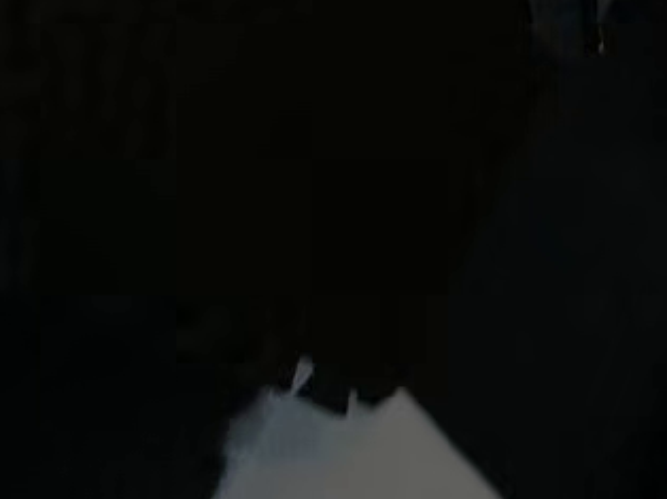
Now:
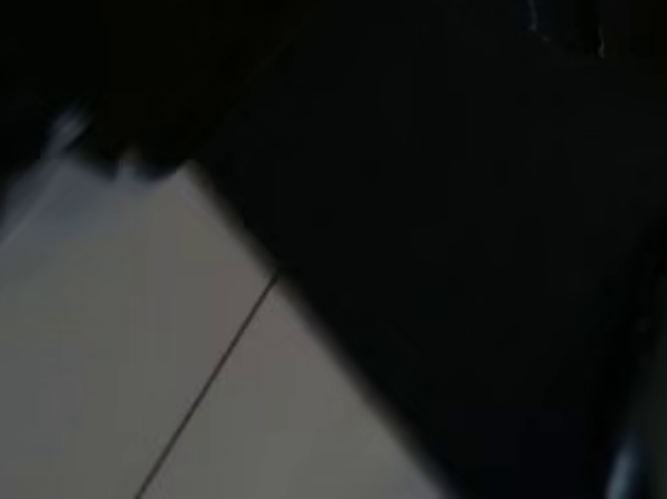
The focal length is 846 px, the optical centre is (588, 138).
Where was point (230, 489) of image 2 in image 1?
out of view
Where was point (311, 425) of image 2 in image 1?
out of view
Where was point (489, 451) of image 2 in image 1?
out of view
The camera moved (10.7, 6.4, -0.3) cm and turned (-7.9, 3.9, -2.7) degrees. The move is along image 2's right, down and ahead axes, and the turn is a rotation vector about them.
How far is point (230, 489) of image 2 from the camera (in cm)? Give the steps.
Same point in image 1: out of view, so can't triangulate
Depth ~ 51.4 cm
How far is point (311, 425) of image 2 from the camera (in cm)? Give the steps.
Same point in image 1: out of view, so can't triangulate
Depth ~ 52.9 cm
